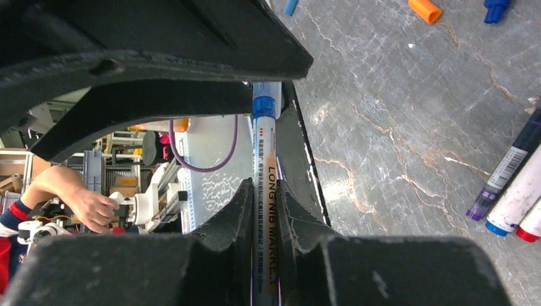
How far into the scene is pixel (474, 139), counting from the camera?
209 mm

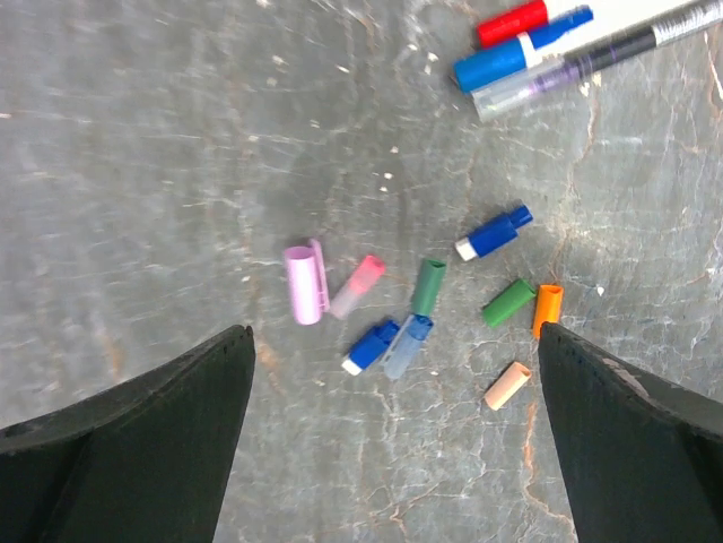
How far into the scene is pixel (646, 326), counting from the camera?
263 mm

